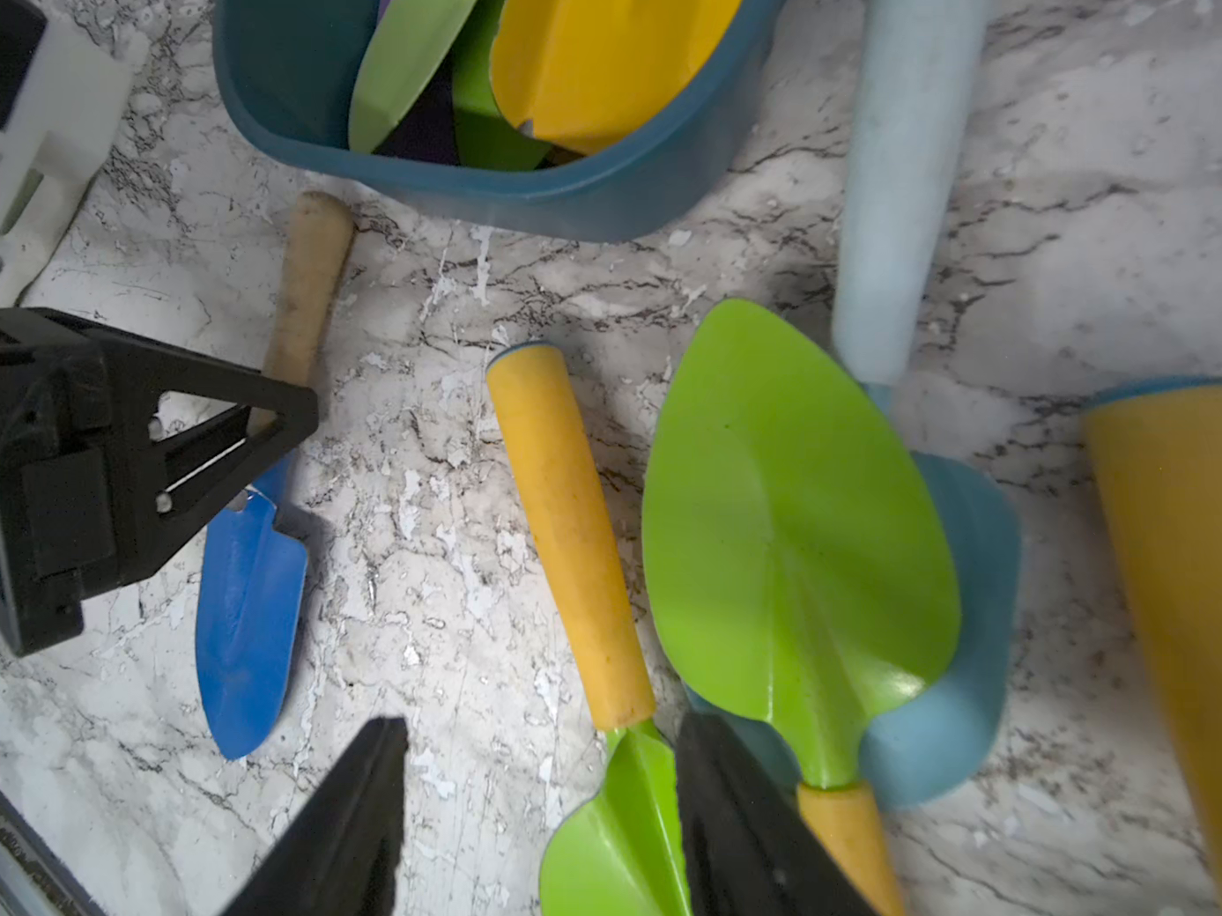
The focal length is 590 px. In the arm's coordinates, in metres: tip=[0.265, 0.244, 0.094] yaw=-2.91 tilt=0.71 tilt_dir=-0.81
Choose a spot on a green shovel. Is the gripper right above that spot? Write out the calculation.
Green shovel: pixel (618, 856)
Where the gripper would land: (626, 663)
Error right in the picture ≈ -0.001 m
Error up in the picture ≈ -0.041 m
Picture right, in the arm's axes = (cos(yaw), sin(yaw)) = (cos(-2.91), sin(-2.91)) = (-0.973, -0.230)
Picture up, in the arm's axes = (-sin(yaw), cos(yaw)) = (0.230, -0.973)
Move = error right · picture right + error up · picture up = -0.001 · (-0.973, -0.230) + (-0.041) · (0.230, -0.973) = (-0.008, 0.040) m
Goal = tip + move = (0.265, 0.244) + (-0.008, 0.040) = (0.257, 0.284) m
Length of the move = √((-0.008)² + 0.040²) = 0.041 m
Lined up (within 0.02 m)? 0.041 ≥ 0.02, so no
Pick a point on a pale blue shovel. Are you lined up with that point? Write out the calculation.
Pale blue shovel: pixel (914, 124)
Where the gripper would land: (626, 663)
Error right in the picture ≈ 0.070 m
Error up in the picture ≈ 0.116 m
Picture right, in the arm's axes = (cos(yaw), sin(yaw)) = (cos(-2.91), sin(-2.91)) = (-0.973, -0.230)
Picture up, in the arm's axes = (-sin(yaw), cos(yaw)) = (0.230, -0.973)
Move = error right · picture right + error up · picture up = 0.070 · (-0.973, -0.230) + 0.116 · (0.230, -0.973) = (-0.041, -0.129) m
Goal = tip + move = (0.265, 0.244) + (-0.041, -0.129) = (0.224, 0.115) m
Length of the move = √((-0.041)² + (-0.129)²) = 0.135 m
Lined up (within 0.02 m)? 0.135 ≥ 0.02, so no
